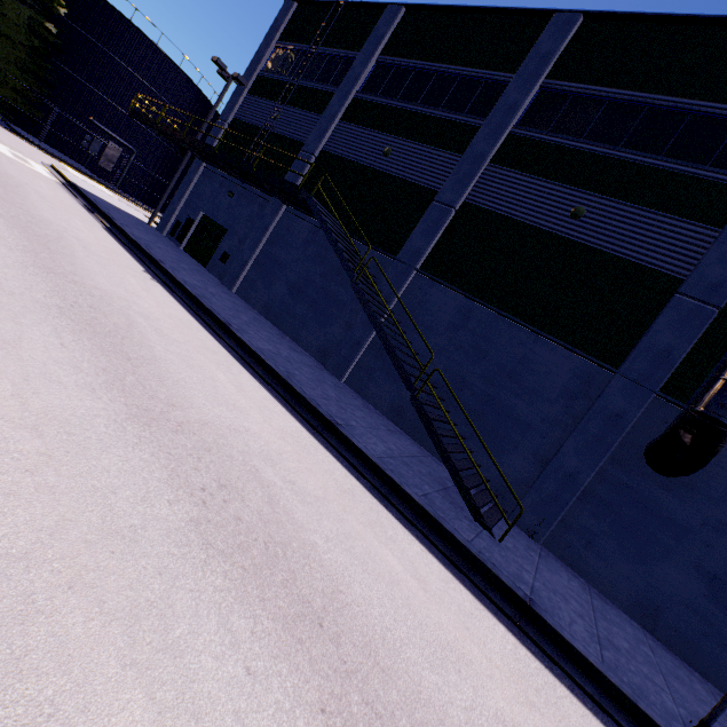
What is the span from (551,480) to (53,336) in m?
11.2

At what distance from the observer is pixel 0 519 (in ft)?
8.83

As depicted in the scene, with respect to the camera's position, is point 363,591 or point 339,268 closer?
point 363,591

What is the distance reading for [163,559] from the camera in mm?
3181

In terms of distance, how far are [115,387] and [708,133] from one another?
1547 centimetres

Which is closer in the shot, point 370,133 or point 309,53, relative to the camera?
point 370,133

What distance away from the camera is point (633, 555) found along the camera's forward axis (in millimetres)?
8947

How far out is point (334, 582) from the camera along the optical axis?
13.8ft

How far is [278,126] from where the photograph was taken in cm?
1896

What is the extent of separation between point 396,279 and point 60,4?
36.1m

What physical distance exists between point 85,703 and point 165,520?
5.17ft

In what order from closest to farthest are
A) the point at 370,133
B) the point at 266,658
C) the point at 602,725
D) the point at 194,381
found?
the point at 266,658 < the point at 602,725 < the point at 194,381 < the point at 370,133

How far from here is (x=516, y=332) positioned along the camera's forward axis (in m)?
11.3

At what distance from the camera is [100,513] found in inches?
127

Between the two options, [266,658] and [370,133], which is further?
[370,133]

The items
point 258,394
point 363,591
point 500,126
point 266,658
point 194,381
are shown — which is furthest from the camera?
point 500,126

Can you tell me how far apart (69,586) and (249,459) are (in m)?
2.94

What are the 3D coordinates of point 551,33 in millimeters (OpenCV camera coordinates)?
(6456, -11349, 12620)

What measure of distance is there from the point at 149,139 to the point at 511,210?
121 ft

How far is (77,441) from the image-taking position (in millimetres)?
3803

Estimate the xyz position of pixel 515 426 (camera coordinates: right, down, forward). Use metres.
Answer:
(4.48, 1.85, 10.78)

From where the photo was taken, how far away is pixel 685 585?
331 inches

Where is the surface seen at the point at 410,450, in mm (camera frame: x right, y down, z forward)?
(1359, 2528, 10643)
